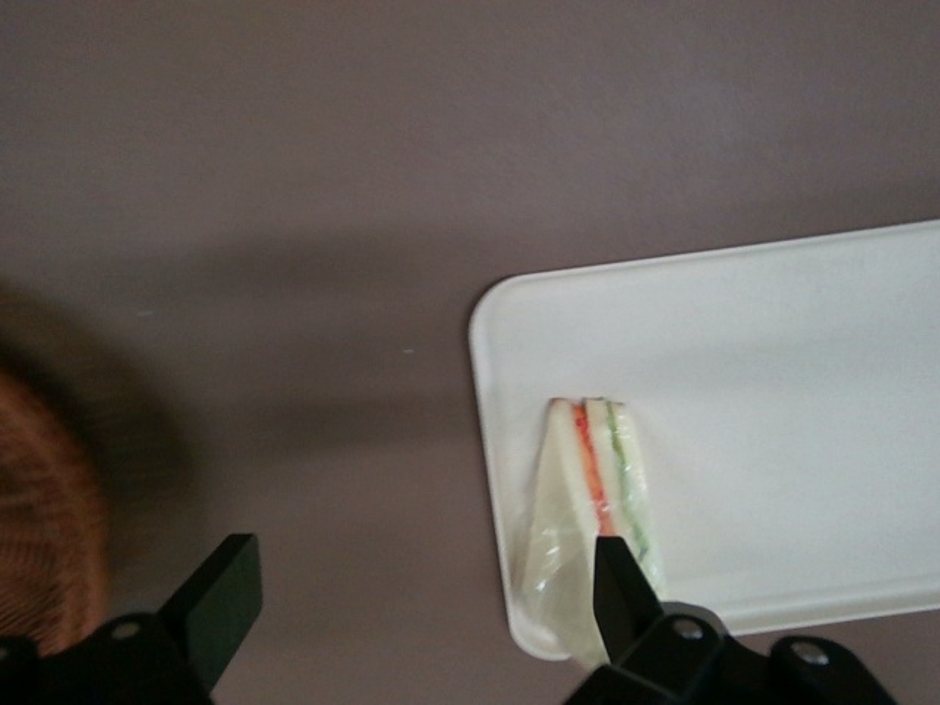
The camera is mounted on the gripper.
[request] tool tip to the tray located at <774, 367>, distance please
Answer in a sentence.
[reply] The distance from the fingertips to the tray located at <774, 367> is 27.0 cm.
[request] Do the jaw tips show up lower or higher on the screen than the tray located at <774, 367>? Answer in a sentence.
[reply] The jaw tips are lower in the photo.
